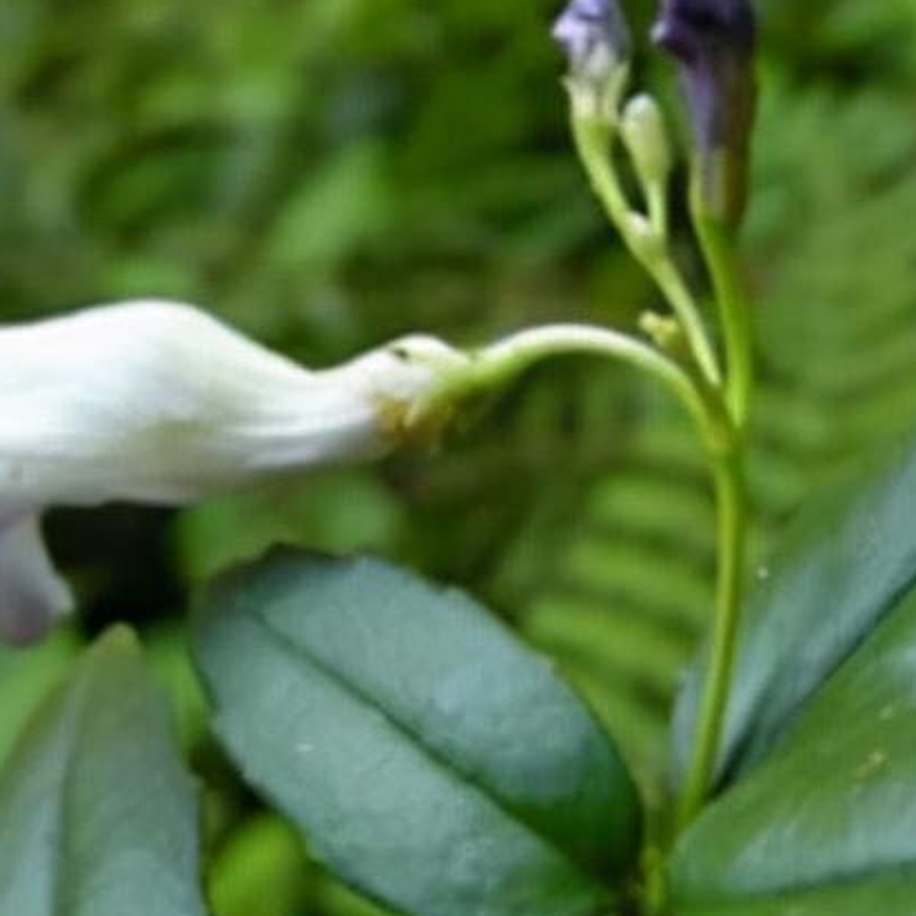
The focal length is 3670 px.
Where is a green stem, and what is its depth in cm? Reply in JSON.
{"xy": [717, 637], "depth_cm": 18.3}
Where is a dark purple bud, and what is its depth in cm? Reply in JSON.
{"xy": [710, 65], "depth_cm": 18.5}
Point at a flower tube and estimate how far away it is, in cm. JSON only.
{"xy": [7, 426], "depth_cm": 19.4}
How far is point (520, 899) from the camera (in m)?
0.179
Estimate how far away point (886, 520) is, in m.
0.189
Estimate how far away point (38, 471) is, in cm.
19.4
